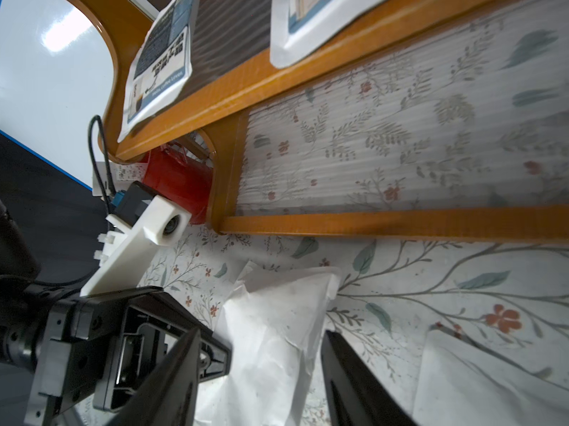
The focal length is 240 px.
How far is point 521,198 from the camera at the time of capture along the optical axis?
0.577 feet

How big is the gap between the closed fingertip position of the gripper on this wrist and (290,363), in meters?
0.04

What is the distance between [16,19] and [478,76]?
0.49 meters

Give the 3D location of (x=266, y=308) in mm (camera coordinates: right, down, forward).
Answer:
(-12, 55, 150)

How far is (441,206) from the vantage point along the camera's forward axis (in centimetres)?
20.0

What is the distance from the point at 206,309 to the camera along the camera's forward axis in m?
0.32

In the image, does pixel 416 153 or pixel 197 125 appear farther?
pixel 416 153

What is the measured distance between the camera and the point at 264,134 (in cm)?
33.4

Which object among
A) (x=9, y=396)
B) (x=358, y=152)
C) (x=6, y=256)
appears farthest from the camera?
(x=9, y=396)

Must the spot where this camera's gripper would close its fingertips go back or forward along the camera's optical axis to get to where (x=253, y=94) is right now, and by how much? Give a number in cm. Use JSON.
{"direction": "forward", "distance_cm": 2.1}

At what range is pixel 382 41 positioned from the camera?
0.279 feet

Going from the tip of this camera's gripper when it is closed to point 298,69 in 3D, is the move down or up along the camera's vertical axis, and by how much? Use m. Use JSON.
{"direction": "up", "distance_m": 0.106}

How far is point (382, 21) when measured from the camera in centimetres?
8.1

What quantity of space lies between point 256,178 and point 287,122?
0.08 m

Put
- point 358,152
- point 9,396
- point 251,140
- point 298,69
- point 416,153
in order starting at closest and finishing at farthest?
point 298,69 < point 416,153 < point 358,152 < point 251,140 < point 9,396

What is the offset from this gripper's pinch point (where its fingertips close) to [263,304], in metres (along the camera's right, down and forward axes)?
(-0.006, 0.005, 0.056)

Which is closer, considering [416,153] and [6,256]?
[6,256]

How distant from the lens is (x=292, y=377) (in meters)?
0.13

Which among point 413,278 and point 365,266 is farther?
point 365,266

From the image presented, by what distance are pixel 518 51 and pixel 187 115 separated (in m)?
0.25

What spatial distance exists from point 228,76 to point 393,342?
0.21 metres

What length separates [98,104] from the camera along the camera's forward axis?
1.061 feet

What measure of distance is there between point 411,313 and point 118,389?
0.681 ft

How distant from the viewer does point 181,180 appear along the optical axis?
0.31 metres

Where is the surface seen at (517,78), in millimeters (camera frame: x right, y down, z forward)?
(172, -93, 192)

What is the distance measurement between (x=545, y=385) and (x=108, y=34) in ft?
1.31

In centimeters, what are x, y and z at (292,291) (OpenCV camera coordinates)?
(0.4, 4.5, 14.9)
